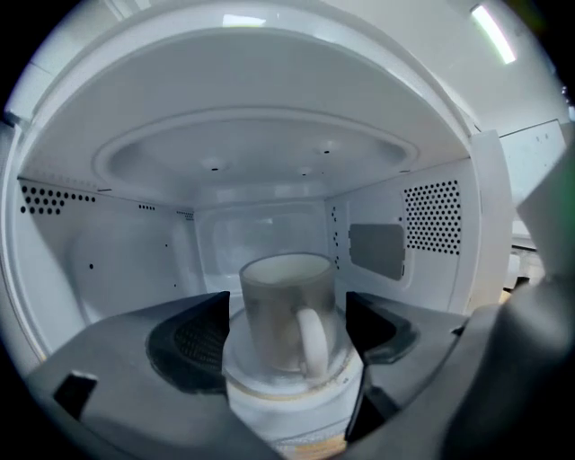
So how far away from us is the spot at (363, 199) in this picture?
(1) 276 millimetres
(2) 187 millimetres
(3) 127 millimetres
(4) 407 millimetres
(2) 187 millimetres
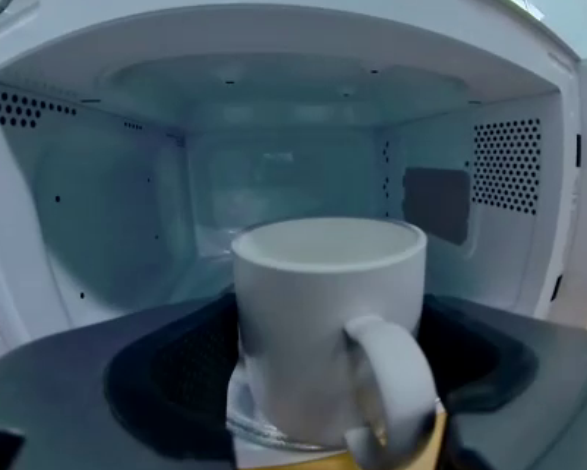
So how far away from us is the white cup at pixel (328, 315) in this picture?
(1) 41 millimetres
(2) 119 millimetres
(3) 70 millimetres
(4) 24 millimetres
(3) 70 millimetres
